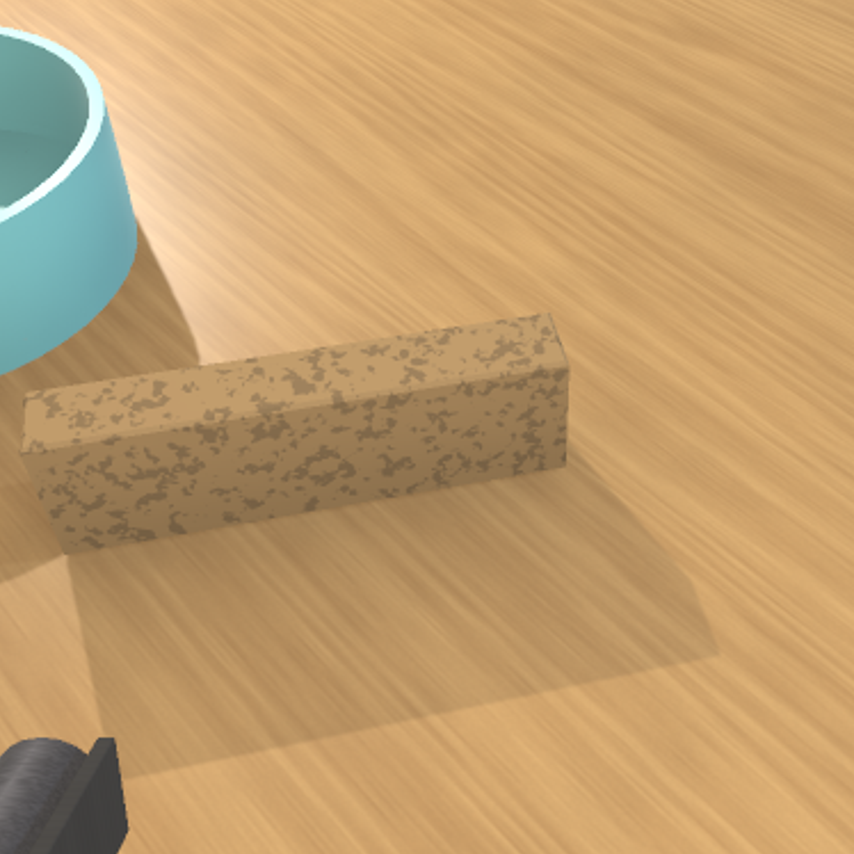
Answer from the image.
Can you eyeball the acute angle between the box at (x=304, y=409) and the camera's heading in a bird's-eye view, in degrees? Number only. 84
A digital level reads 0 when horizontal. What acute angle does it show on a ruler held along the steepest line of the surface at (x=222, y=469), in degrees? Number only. 90
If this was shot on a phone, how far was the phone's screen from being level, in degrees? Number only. 43
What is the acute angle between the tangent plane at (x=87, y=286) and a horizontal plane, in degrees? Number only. 89
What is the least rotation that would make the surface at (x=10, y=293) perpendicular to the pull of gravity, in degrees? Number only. 89
